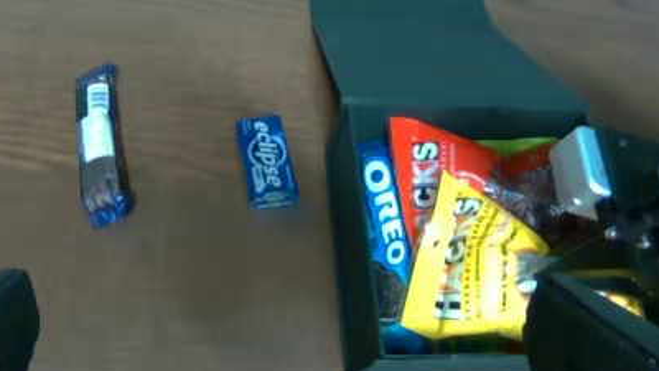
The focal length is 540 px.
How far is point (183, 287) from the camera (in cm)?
39.1
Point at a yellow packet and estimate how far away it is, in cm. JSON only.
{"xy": [465, 299], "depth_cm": 34.7}
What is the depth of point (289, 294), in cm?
39.7
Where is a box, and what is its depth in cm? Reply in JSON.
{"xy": [425, 63], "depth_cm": 47.4}
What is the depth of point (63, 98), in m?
0.473
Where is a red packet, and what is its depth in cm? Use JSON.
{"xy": [429, 150], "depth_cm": 40.6}
